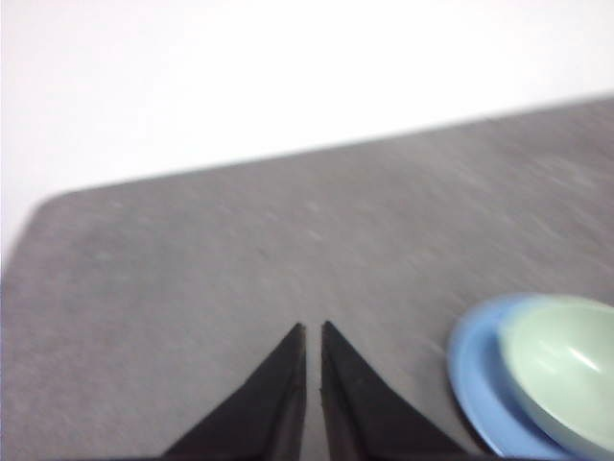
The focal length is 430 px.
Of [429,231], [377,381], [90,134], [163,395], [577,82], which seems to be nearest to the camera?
[377,381]

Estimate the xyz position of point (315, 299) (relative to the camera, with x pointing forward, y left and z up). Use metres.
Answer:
(0.501, -0.001, -0.078)

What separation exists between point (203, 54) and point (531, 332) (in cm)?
59.1

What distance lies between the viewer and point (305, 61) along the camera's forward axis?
2.377ft

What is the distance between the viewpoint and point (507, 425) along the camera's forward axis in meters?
0.357

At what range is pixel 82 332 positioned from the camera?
48.4cm

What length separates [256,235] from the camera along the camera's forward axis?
611 mm

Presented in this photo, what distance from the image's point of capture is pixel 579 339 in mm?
397

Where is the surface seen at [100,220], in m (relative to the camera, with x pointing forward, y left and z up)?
(0.673, 0.329, 0.016)

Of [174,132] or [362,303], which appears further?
[174,132]

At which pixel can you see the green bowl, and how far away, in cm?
(566, 370), 39.0 cm

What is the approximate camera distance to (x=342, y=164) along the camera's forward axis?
0.766 m

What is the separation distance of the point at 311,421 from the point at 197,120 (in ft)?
1.750

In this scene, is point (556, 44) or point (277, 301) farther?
point (556, 44)

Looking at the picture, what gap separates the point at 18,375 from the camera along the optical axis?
0.443m

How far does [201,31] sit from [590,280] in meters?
0.622

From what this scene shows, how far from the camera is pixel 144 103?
69.6 cm

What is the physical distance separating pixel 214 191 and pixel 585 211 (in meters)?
0.554
